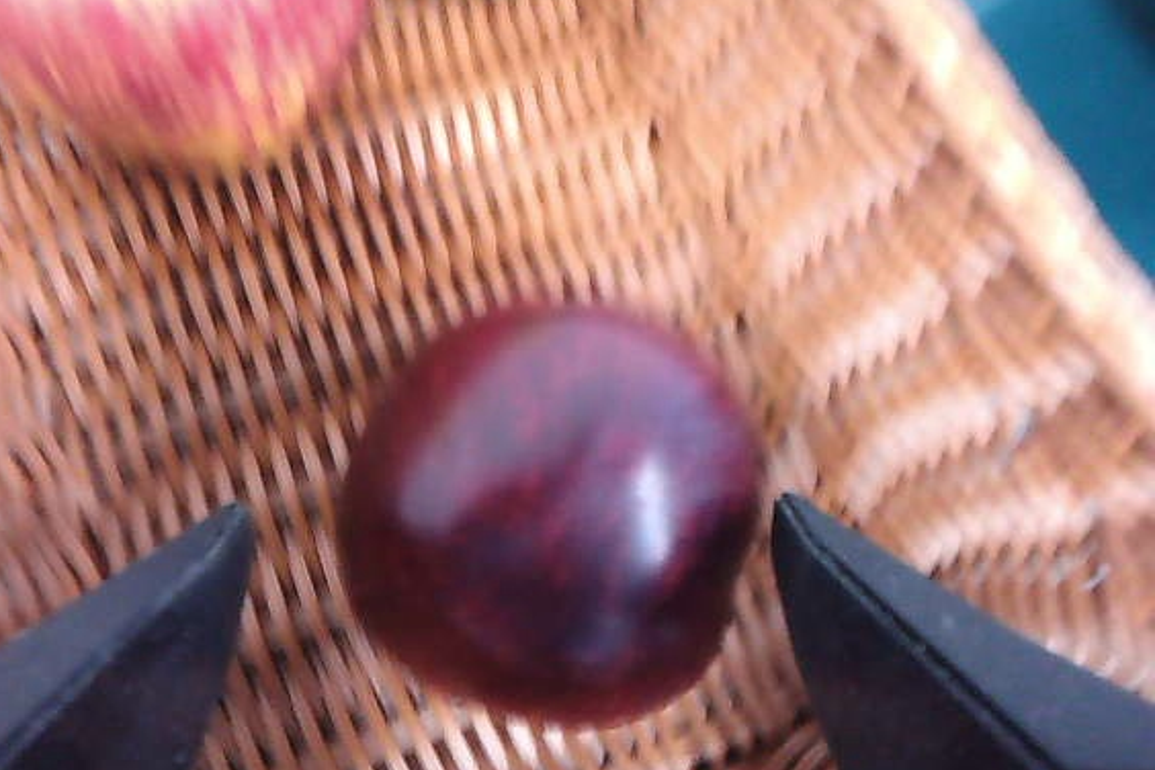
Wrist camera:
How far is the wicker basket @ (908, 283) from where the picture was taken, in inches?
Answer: It's about 6.1 in away.
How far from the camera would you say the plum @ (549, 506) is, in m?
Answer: I'd estimate 0.116 m.
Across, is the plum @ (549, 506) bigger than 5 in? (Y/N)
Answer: N
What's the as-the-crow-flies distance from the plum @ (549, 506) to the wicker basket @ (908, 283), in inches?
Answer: Around 3.1 in.
